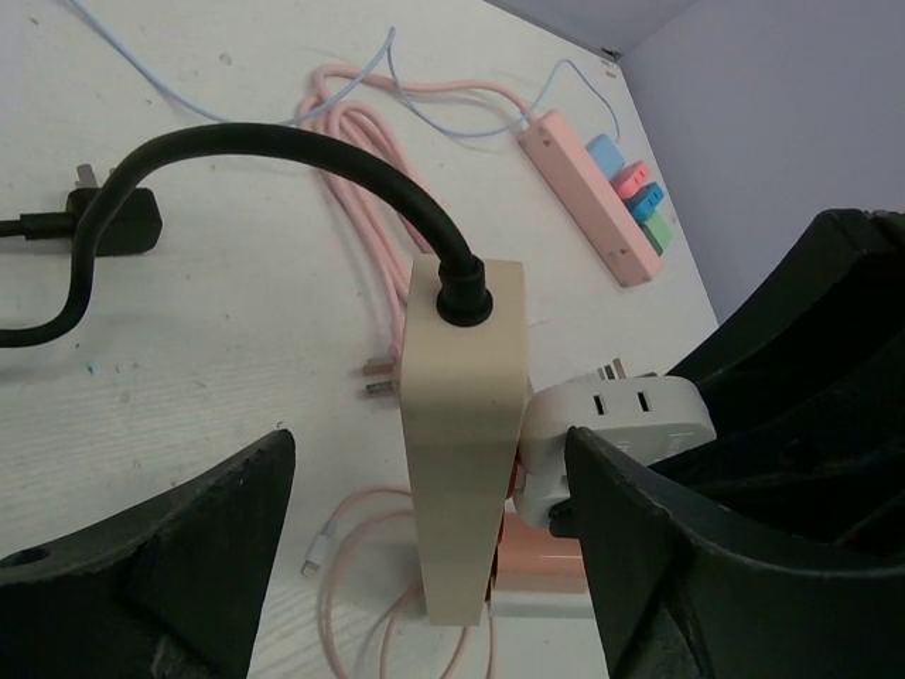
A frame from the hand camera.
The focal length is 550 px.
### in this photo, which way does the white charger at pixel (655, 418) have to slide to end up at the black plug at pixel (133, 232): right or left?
left

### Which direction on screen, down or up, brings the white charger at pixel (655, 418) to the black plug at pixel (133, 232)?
up

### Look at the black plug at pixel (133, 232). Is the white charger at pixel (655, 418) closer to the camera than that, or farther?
closer

